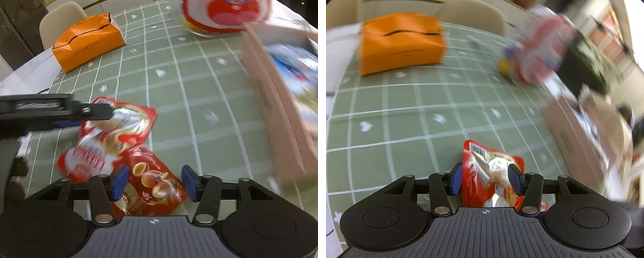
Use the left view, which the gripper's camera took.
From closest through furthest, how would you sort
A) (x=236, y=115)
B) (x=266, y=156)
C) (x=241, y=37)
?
(x=266, y=156) → (x=236, y=115) → (x=241, y=37)

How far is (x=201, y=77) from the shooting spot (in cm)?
23.1

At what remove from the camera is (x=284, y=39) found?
176mm

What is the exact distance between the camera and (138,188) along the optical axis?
135 millimetres

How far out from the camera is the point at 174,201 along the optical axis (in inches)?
4.89

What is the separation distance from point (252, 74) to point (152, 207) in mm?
198

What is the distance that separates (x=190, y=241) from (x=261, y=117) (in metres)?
0.180

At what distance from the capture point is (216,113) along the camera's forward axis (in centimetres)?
19.5

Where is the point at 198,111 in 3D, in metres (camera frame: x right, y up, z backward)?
(0.048, 0.021, -0.202)

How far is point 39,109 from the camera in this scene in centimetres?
10.9

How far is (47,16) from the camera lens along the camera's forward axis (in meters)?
0.808

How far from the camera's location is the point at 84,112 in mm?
151

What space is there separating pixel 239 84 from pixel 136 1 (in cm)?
111.7

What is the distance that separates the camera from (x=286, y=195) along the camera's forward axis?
0.124 meters

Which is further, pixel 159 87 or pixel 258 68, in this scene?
pixel 159 87

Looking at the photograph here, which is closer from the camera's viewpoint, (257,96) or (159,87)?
(257,96)

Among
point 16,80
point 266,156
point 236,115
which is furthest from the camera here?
point 16,80

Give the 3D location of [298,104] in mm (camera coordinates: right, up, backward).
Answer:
(139, 24, -127)

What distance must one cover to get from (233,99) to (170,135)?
92 millimetres

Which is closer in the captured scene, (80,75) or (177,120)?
(177,120)

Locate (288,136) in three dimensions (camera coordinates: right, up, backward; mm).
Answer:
(111, -7, -114)

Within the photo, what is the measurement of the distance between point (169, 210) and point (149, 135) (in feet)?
0.323

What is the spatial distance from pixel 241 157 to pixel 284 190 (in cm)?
6.1
